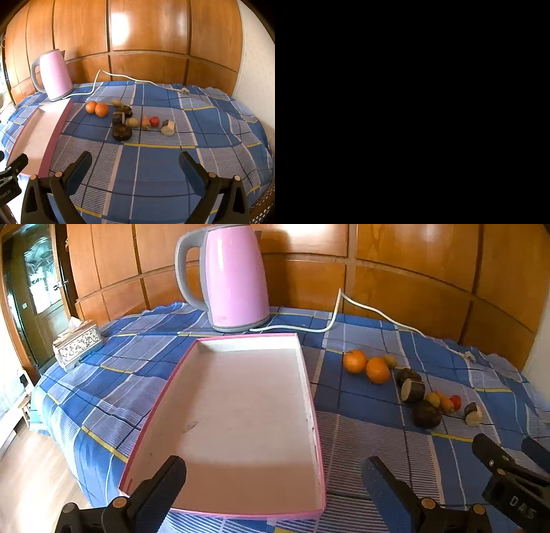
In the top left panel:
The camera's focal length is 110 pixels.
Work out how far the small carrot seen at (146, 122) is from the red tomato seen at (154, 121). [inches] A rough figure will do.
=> 1 in
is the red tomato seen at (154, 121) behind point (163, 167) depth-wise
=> Yep
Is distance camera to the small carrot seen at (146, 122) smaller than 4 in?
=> Nope
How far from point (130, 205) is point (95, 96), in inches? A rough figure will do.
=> 15 in
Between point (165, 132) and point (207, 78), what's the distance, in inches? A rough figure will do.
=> 19 in
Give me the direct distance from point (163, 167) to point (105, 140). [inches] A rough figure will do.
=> 5 in
